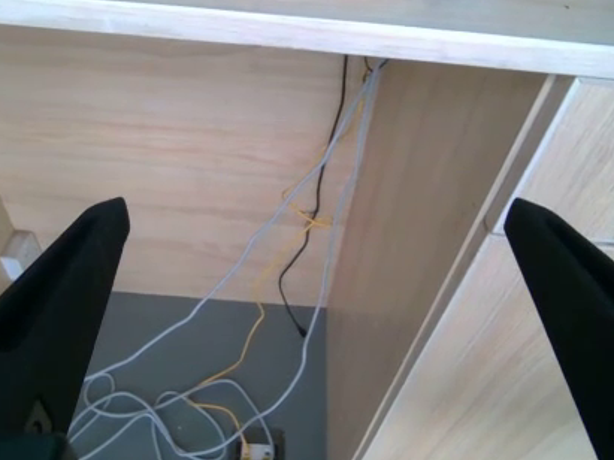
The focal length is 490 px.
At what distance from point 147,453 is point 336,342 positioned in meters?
0.45

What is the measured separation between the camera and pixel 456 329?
1.458 feet

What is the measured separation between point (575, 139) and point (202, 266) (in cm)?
96.2

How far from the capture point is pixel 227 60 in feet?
2.60

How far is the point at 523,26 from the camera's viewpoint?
262mm

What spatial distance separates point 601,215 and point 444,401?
29.1 cm

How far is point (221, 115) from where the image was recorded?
865 millimetres

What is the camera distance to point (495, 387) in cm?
51.5

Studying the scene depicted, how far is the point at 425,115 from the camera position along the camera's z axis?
0.55 m

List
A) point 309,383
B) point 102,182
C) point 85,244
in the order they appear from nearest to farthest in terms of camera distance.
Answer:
point 85,244 < point 102,182 < point 309,383

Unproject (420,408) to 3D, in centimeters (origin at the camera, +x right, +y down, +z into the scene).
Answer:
(12.7, 20.1, 57.0)

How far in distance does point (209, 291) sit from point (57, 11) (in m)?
1.03

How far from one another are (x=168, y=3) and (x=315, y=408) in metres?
0.99

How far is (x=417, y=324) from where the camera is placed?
1.684 feet

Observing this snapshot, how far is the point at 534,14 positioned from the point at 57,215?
1.03 metres

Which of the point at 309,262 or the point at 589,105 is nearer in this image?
the point at 589,105

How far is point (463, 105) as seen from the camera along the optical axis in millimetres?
438

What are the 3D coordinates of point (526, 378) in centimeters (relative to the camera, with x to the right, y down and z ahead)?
(21.3, 14.5, 49.8)

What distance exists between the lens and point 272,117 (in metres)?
0.86

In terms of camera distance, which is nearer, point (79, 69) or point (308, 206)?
point (79, 69)

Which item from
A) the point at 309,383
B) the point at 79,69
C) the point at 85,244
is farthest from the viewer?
the point at 309,383

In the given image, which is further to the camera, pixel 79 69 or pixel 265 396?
pixel 265 396

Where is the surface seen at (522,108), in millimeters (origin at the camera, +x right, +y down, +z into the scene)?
(138, -79, 331)
